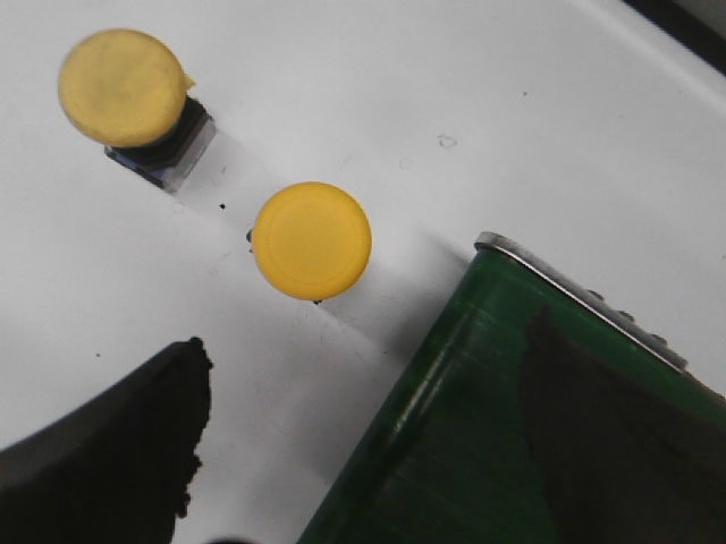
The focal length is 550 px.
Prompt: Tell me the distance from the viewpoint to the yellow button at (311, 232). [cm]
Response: About 17.6 cm

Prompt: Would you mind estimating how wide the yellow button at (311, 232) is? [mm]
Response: About 38 mm

